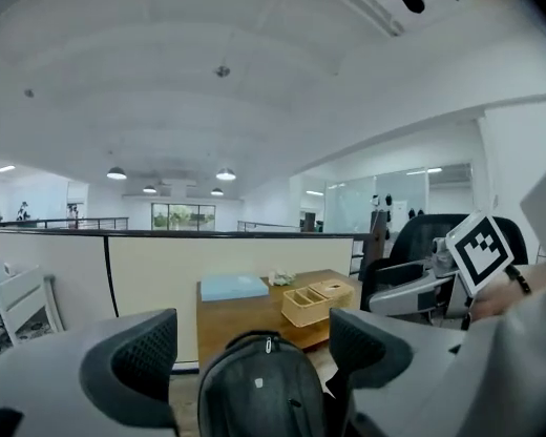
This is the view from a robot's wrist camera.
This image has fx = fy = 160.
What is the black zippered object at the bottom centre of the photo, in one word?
Backpack

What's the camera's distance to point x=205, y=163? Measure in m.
5.50

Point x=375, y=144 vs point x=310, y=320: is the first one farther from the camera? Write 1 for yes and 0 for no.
1

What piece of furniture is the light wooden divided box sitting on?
A brown wooden table

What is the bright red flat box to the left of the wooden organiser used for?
The flat box there is light blue, not bright red, and its use can't be told from the photo.

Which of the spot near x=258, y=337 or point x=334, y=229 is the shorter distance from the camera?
spot near x=258, y=337

